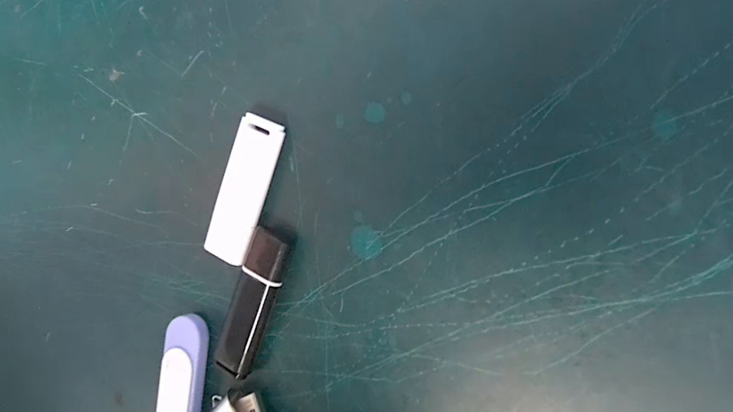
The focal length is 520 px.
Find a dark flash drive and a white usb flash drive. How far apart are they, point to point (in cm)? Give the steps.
Dark flash drive: at (264, 268), depth ≈ 21.0 cm
White usb flash drive: at (258, 136), depth ≈ 21.6 cm
Difference in the image plane ≈ 5.0 cm
Depth difference = 21.6 - 21.0 = 0.6 cm
Distance = √(difference in the image plane² + depth difference²) = √(5.0² + 0.6²) = 5.0 cm
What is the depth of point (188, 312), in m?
0.23
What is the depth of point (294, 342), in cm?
21.1
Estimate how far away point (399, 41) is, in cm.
20.1
